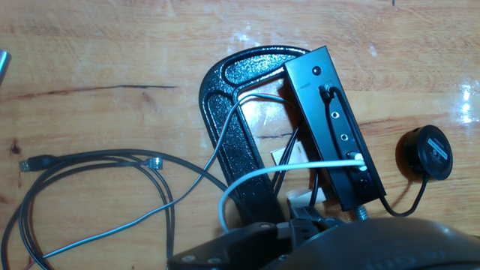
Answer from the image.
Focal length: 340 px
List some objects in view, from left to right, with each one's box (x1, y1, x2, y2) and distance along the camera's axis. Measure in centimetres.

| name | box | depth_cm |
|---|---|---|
| black usb cable | [1, 149, 226, 270] | 38.5 |
| black round puck | [404, 125, 453, 180] | 35.9 |

